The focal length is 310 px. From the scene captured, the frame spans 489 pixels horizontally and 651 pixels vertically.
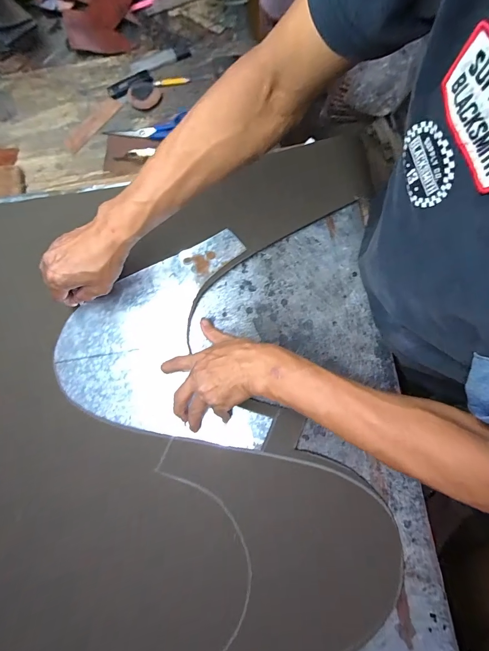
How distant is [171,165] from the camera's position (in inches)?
12.67

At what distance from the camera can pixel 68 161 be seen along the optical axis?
1.718ft

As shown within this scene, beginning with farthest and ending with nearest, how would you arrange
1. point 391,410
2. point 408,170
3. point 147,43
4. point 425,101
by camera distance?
point 147,43 > point 391,410 > point 408,170 > point 425,101

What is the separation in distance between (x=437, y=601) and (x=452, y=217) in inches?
17.35

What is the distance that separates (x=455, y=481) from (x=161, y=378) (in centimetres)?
33.7

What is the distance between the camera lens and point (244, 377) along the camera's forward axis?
1.060ft

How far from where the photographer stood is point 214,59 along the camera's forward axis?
1.811 ft

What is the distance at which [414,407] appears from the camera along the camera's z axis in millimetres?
274

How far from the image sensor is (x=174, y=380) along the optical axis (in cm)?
41.9

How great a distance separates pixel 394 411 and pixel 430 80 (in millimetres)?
245

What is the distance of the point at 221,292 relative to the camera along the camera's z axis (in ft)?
1.480

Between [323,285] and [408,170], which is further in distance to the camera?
[323,285]

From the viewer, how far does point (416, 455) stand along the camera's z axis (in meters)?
0.257

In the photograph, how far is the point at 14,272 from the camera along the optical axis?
2.219 ft

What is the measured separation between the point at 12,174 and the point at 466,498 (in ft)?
2.346

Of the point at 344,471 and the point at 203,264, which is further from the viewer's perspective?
the point at 203,264

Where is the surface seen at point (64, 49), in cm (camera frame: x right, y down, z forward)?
(-33.9, -52.2, 58.5)

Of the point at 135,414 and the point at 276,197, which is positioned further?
the point at 276,197

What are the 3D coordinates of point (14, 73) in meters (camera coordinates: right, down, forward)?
(-0.421, -0.460, 0.565)

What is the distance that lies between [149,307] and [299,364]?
0.796 feet

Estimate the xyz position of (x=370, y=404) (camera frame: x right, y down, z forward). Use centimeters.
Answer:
(11.4, 7.2, 28.1)

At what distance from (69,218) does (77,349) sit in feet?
1.378

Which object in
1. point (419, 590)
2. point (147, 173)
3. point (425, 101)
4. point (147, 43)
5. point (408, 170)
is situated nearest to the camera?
point (425, 101)
